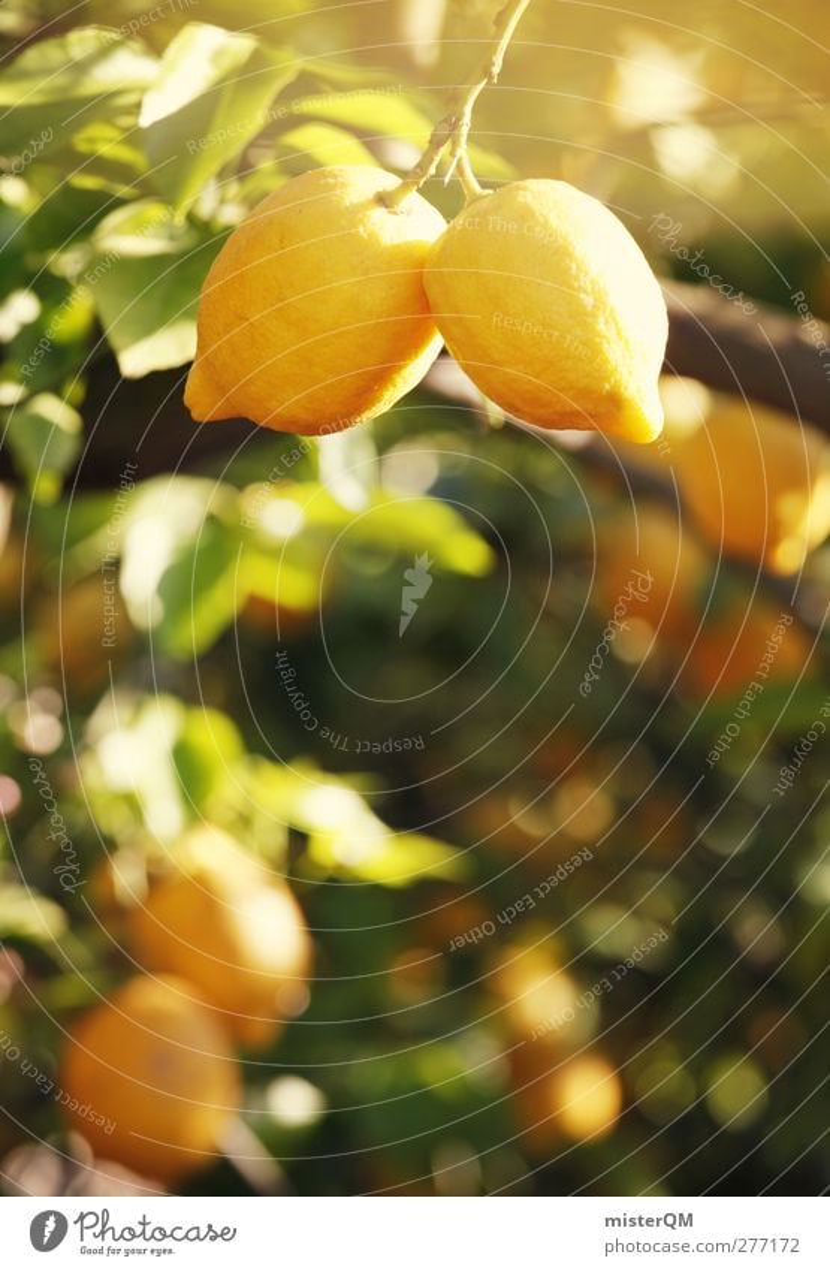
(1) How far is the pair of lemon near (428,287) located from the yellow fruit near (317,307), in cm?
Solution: 3.4 centimeters
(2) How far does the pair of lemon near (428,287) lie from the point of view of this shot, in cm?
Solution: 62.0 centimeters
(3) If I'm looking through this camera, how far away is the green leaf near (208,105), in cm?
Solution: 77.1 centimeters
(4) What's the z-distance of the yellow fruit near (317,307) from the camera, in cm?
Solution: 62.5 centimeters
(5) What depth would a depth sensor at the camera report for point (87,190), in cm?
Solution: 81.4 centimeters
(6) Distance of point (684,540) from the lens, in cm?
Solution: 95.2 centimeters
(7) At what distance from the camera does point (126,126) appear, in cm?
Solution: 80.8 centimeters
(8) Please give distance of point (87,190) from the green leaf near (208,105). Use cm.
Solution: 7.0 centimeters
